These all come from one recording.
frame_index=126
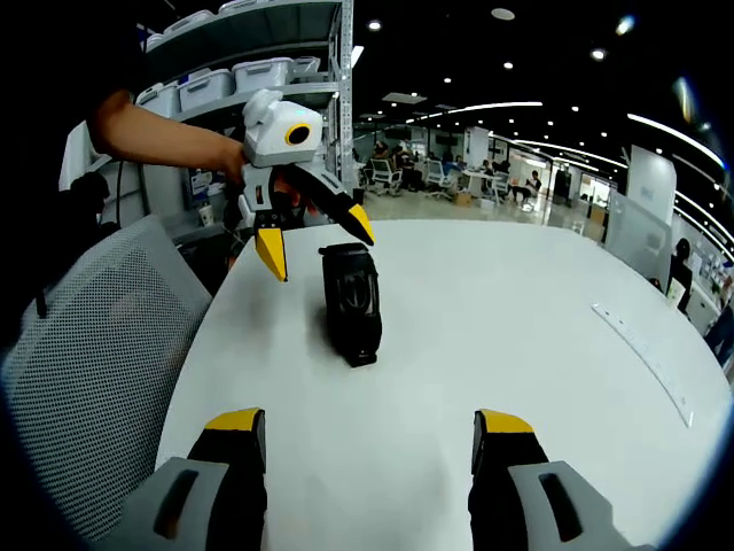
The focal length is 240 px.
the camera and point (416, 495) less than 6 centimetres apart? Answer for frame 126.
No.
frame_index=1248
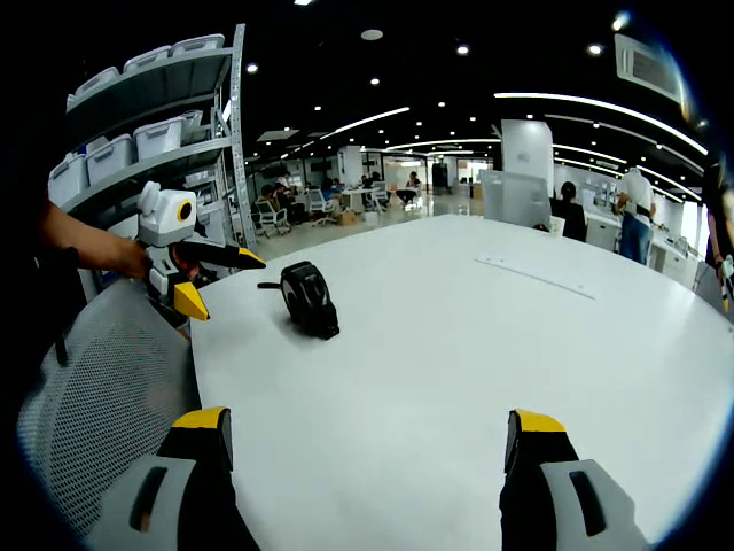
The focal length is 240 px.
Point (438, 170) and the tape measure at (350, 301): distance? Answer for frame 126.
509.5 centimetres.
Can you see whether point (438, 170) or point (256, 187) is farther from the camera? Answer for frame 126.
Point (438, 170).
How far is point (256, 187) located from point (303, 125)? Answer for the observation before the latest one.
7.9 centimetres.
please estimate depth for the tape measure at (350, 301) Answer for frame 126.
19.5 centimetres.
